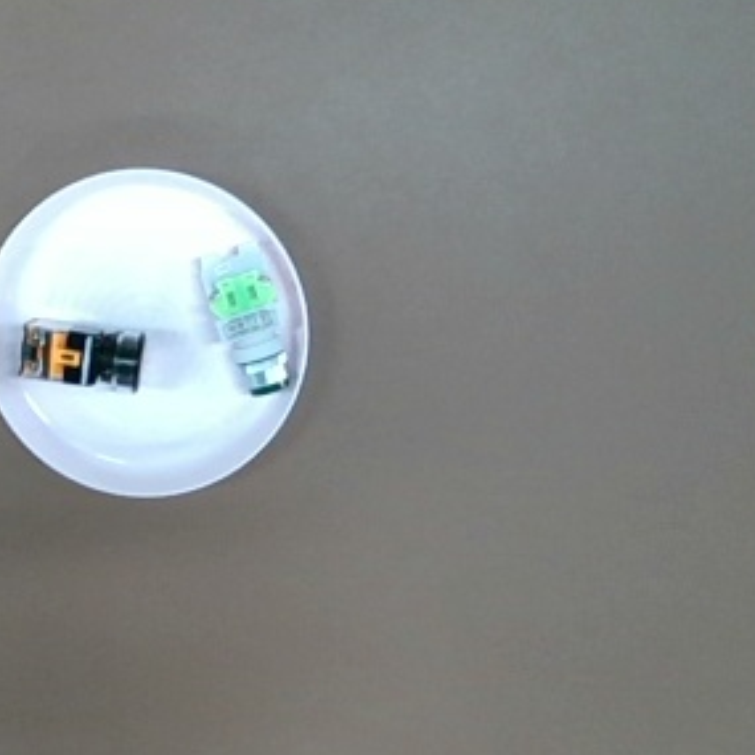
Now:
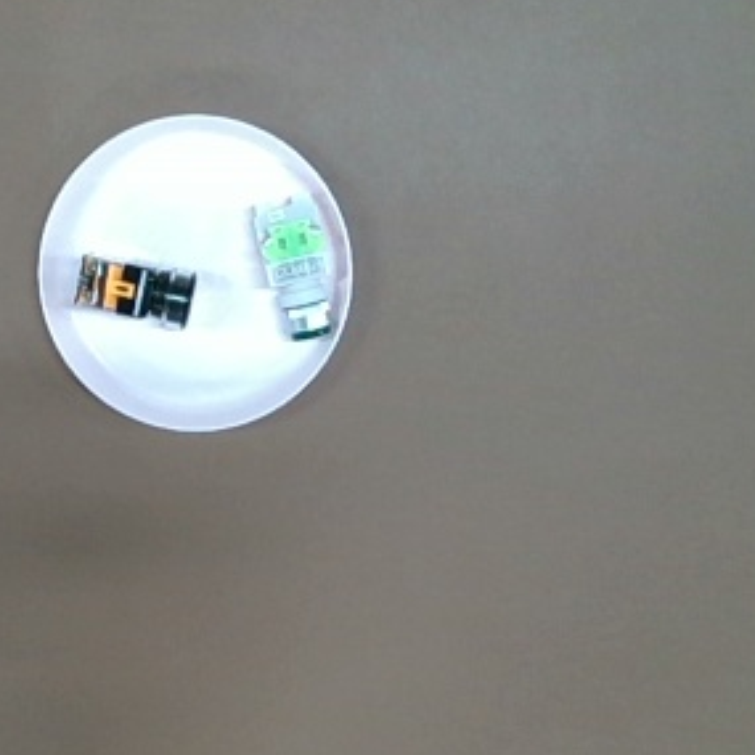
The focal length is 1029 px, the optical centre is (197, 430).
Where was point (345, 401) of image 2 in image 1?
[311, 452]
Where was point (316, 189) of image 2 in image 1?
[263, 236]
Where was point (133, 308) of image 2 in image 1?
[81, 376]
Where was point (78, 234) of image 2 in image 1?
[18, 300]
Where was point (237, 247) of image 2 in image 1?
[185, 302]
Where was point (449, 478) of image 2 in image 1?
[425, 523]
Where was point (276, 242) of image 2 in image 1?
[225, 297]
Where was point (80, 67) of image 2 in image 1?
[7, 126]
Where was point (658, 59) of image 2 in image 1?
[612, 74]
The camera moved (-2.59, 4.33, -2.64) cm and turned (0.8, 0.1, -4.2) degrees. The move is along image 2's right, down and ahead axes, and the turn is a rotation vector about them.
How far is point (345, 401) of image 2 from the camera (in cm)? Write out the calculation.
Match in image 1: (311, 452)
Lens distortion: small
Without the rotation = (311, 452) rotated by (-0.8, -0.1, 4.2) degrees = (307, 475)
Parallax in y = 475 − 401 = 74 px
Pixels from centre = 475 − 430 = 45 px
Depth = (focal length × move down − pixels from centre × move ahead) / parallax = (1029 × 4.33 − 45 × (-2.64)) / 74 = (4455.57 − (-118.8)) / 74 = 4574.37 / 74 = 61.8 cm
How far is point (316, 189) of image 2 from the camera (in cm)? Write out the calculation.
Match in image 1: (263, 236)
Lens distortion: small
Without the rotation = (263, 236) rotated by (-0.8, -0.1, 4.2) degrees = (275, 256)
Parallax in y = 256 − 189 = 67 px
Pixels from centre = 256 − 430 = -174 px
Depth = (focal length × move down − pixels from centre × move ahead) / parallax = (1029 × 4.33 − (-174) × (-2.64)) / 67 = (4455.57 − 459.36) / 67 = 3996.21 / 67 = 59.6 cm
